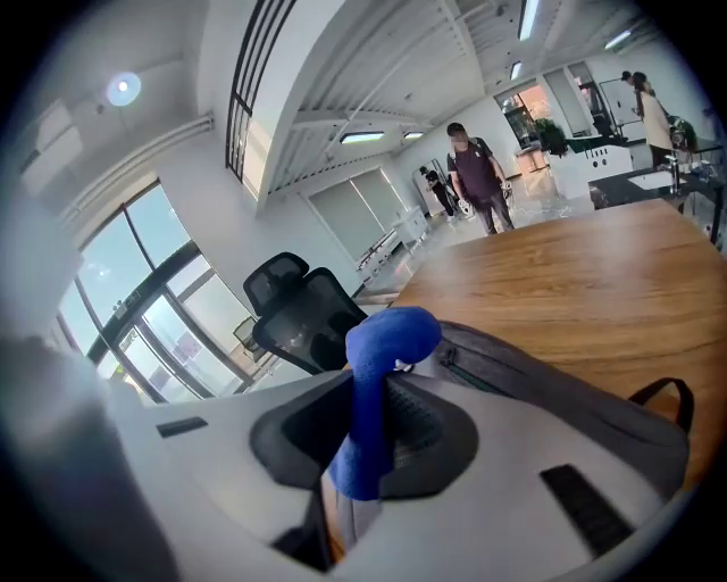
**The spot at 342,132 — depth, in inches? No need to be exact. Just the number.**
93

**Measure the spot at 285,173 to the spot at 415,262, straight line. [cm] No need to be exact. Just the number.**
316

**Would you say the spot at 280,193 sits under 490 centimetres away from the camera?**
Yes.

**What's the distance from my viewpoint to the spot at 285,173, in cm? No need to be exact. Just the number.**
273

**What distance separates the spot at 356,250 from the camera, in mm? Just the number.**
4305

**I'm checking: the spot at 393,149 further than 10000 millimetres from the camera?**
No.

